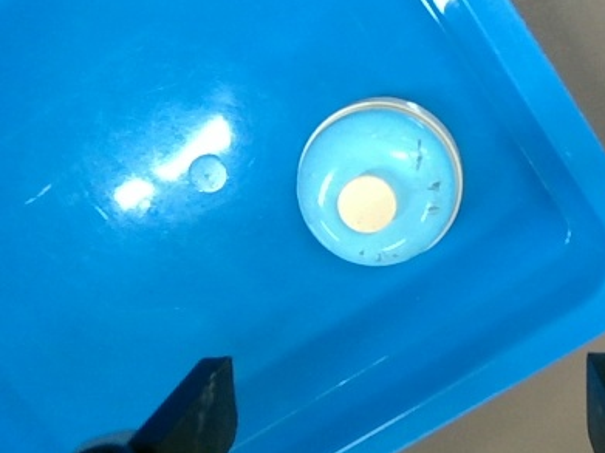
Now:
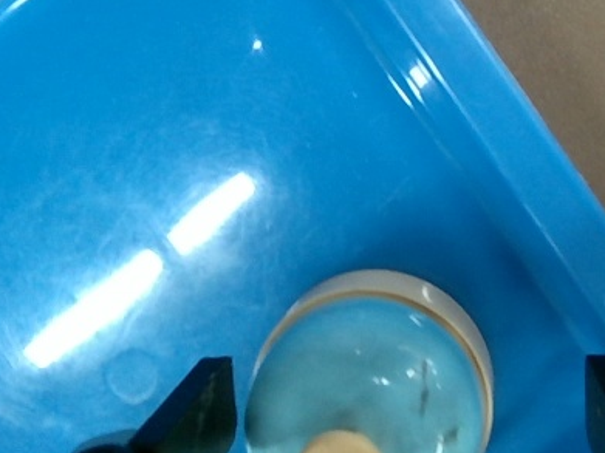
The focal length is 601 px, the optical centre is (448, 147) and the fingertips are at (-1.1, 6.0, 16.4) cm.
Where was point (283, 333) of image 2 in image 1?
[327, 126]
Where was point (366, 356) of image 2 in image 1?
[381, 136]
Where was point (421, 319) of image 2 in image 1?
[416, 120]
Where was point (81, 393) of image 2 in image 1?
[170, 185]
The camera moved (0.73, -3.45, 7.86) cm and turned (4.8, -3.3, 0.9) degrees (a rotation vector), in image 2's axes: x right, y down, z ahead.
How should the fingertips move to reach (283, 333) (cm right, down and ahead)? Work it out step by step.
Same point in image 1: (327, 126)
Lens distortion: small
With the camera's turn undone = (327, 126) rotated by (-4.8, 3.3, -0.9) degrees = (363, 178)
Disparity in y = 178 - 333 = -155 px
Pixels from centre = 178 - 147 = 31 px
Depth = (focal length * move down - pixels from centre * move ahead) / disparity = (601 * (-3.45) - 31 * 7.86) / (-155) = (-2073.45 - 243.66) / (-155) = -2317.11 / (-155) = 14.9 cm
Right of the camera = (x - centre x) * depth / focal length = (283 - 448) * 14.9 / 601 = -4.1 cm
Down from the camera = (y - centre y) * depth / focal length = (333 - 147) * 14.9 / 601 = 4.6 cm
From the fingertips = (right, down, depth) - fingertips = (-4.1, 4.6, 14.9) - (-1.1, 6.0, 16.4) = (-3.0, -1.4, -1.5) cm
Is that point where the fingertips would close? maybe
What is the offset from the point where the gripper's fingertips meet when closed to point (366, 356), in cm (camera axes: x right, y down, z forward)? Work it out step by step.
Same point in image 1: (381, 136)
Lens distortion: small
With the camera's turn undone = (381, 136) rotated by (-4.8, 3.3, -0.9) degrees = (416, 187)
Disparity in y = 187 - 356 = -169 px
Pixels from centre = 187 - 147 = 40 px
Depth = (focal length * move down - pixels from centre * move ahead) / disparity = (601 * (-3.45) - 40 * 7.86) / (-169) = (-2073.45 - 314.4) / (-169) = -2387.85 / (-169) = 14.1 cm
Right of the camera = (x - centre x) * depth / focal length = (366 - 448) * 14.1 / 601 = -1.9 cm
Down from the camera = (y - centre y) * depth / focal length = (356 - 147) * 14.1 / 601 = 4.9 cm
From the fingertips = (right, down, depth) - fingertips = (-1.9, 4.9, 14.1) - (-1.1, 6.0, 16.4) = (-0.8, -1.1, -2.3) cm
Is that point where the fingertips would close? maybe
